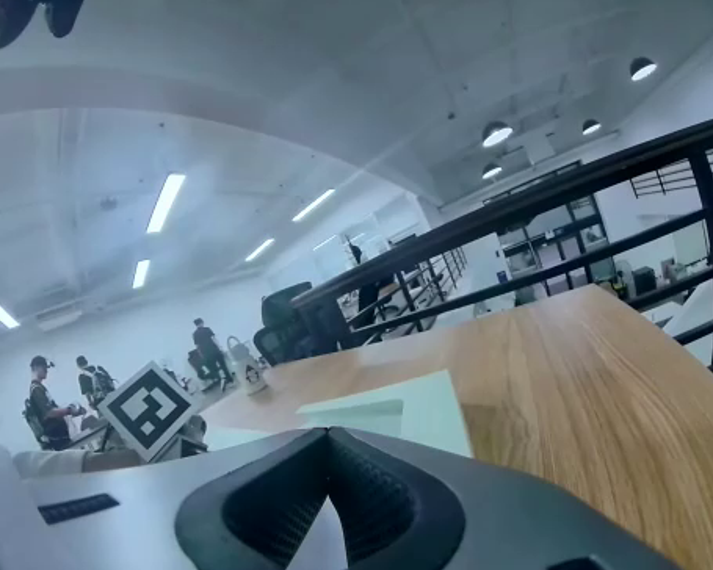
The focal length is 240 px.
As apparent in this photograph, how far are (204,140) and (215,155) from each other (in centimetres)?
35.1

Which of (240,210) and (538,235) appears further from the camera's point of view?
(538,235)

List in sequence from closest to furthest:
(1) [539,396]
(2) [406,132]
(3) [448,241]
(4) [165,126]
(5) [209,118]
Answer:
(1) [539,396] < (3) [448,241] < (5) [209,118] < (4) [165,126] < (2) [406,132]

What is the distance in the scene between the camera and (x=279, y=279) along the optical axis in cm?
565.8

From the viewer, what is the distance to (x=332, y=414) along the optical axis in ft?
1.037

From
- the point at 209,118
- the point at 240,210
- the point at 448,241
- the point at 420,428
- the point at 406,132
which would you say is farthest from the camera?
the point at 240,210

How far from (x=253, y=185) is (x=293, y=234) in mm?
1814

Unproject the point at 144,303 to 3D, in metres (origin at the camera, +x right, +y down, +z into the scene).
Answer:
(-4.518, 0.289, 3.965)

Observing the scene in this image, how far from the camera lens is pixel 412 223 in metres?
5.253

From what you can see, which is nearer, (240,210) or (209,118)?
(209,118)

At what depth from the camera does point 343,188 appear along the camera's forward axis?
527.2 centimetres

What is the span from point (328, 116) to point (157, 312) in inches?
198.09

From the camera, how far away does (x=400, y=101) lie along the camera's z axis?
9.726ft

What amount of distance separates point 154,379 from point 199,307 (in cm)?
575.2

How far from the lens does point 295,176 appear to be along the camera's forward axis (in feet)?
14.309

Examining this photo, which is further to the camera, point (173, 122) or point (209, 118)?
point (173, 122)

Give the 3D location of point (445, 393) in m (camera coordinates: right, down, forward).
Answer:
(0.102, 0.120, 0.243)

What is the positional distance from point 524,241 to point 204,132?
25.142ft

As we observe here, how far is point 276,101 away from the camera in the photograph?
1.342m

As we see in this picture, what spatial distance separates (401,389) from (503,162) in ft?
23.053

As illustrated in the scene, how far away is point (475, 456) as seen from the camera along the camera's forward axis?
0.198m

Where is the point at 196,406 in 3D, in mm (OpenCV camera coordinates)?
(-129, 97, 152)

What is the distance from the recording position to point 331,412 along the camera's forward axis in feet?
1.033
